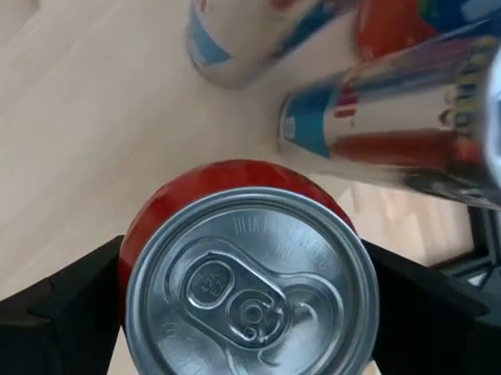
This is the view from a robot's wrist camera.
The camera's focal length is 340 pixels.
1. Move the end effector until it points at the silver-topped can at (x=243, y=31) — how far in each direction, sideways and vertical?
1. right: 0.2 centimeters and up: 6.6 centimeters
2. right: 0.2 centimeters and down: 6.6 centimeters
1
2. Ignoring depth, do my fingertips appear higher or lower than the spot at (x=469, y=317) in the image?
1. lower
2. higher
2
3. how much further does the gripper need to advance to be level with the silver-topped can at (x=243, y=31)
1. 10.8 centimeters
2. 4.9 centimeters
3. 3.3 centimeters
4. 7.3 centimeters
3
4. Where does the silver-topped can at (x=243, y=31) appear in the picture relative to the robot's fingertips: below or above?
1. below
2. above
2
